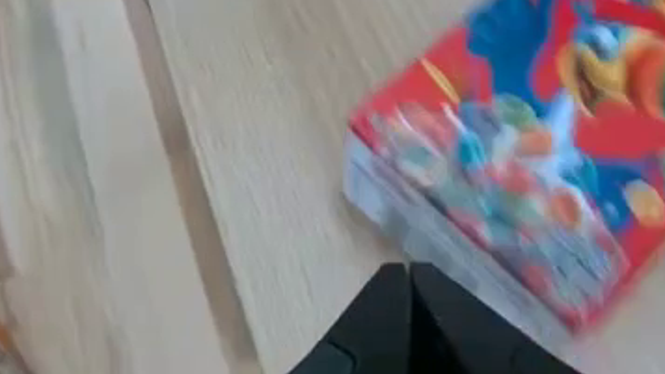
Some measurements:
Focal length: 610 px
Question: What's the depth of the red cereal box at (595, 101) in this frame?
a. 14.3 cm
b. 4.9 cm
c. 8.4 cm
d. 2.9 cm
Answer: a

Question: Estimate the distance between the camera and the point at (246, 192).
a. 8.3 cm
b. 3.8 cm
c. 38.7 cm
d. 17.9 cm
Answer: d

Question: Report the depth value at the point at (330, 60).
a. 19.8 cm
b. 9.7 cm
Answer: a

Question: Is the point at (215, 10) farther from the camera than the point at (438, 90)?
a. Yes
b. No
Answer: a

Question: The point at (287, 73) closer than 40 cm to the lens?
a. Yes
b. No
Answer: a

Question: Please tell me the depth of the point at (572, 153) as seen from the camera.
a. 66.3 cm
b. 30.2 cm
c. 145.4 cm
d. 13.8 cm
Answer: d

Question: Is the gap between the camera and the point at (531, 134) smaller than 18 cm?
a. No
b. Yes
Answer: b

